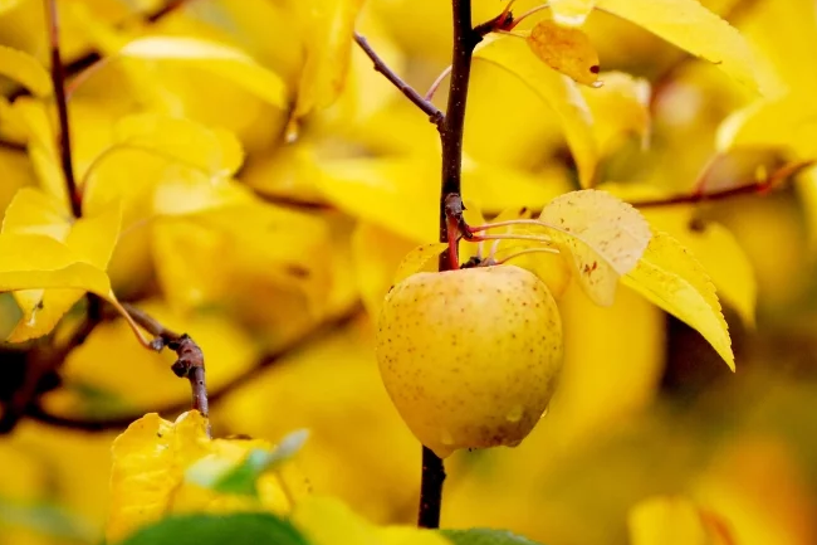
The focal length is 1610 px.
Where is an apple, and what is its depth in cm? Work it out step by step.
Position in the image: (470, 355)
Edges: (422, 443), (518, 267)
Apparent size = √((518 − 422)² + (443 − 267)²) = 200 px
True size ≈ 7.0 cm
Depth = focal length × true size / apparent size = 1610 × 7.0 / 200 = 56.4 cm
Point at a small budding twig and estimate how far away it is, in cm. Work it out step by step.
Position in the image: (184, 356)
Edges: (131, 305), (209, 433)
Apparent size = √((209 − 131)² + (433 − 305)²) = 150 px
True size ≈ 5.8 cm
Depth = focal length × true size / apparent size = 1610 × 5.8 / 150 = 62.3 cm
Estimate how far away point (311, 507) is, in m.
0.480
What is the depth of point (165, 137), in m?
0.685
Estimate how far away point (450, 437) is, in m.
0.563
